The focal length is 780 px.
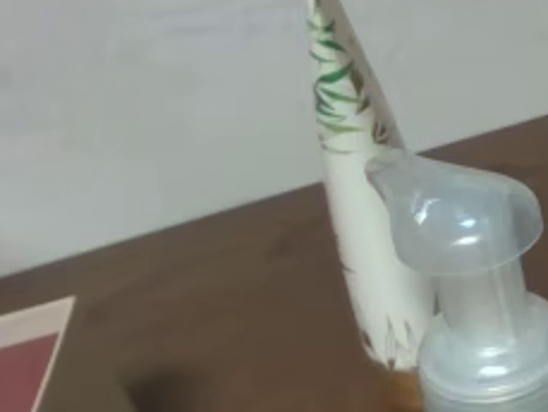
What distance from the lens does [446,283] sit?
0.17 m

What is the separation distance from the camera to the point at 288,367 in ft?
1.41

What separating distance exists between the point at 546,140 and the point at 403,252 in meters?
0.44

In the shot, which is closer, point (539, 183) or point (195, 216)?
point (539, 183)

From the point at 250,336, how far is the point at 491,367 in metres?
0.30

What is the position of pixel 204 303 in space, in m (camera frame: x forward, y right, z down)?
(0.521, -0.042, 0.063)

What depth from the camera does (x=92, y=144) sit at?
0.62m

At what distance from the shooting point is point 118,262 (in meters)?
0.62

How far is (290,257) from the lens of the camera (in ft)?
1.78

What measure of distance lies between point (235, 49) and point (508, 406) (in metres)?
0.46

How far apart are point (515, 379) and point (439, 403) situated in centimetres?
2.1

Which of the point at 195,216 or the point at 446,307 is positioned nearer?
the point at 446,307

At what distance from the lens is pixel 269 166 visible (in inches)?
25.06

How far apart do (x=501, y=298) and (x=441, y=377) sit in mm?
25

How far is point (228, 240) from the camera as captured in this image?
59.7 cm

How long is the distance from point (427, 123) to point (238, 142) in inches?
5.94

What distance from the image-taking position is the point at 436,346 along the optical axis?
18.4 centimetres

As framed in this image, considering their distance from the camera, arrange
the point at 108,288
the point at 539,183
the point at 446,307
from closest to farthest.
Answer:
the point at 446,307 → the point at 539,183 → the point at 108,288

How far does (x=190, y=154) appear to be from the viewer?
630mm

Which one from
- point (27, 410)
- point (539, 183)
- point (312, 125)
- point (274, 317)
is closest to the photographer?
point (27, 410)

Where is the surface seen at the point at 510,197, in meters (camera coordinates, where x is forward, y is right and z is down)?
(0.172, 0.054, -0.002)

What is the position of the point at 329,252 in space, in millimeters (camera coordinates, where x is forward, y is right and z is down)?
(528, 38, 32)
